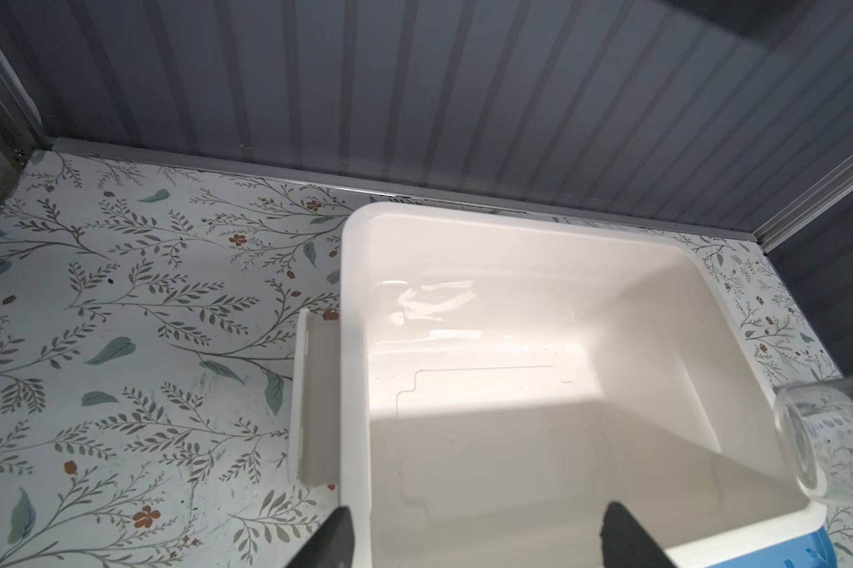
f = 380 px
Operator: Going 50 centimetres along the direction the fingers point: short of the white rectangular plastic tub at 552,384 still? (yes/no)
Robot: No.
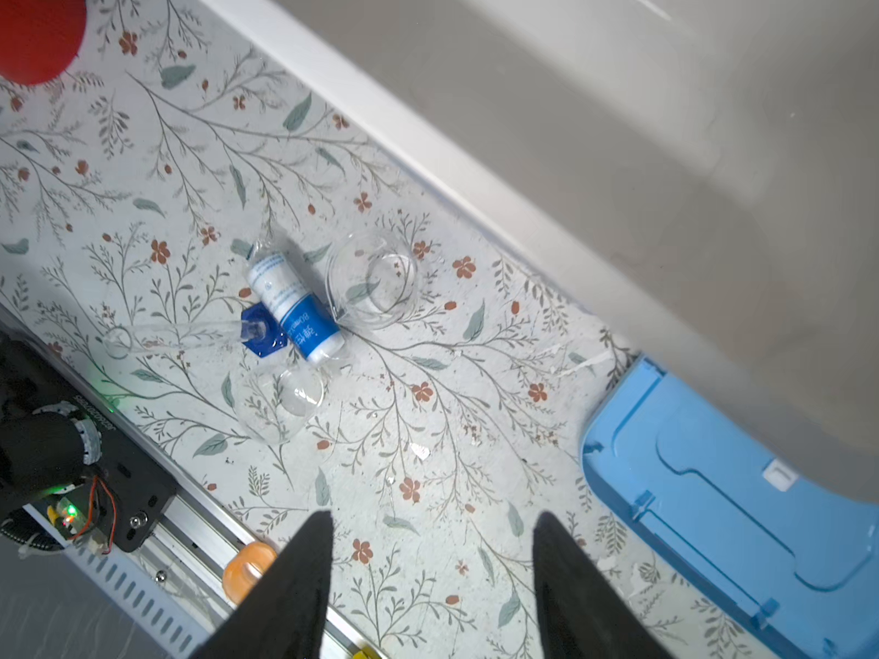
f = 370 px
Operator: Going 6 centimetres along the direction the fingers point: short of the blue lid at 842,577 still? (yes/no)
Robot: Yes.
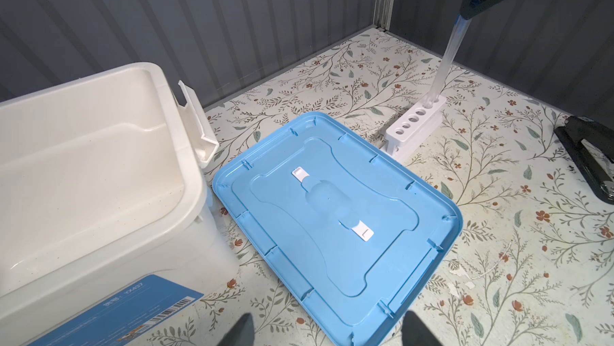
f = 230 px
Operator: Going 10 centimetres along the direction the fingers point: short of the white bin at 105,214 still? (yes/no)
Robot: Yes.
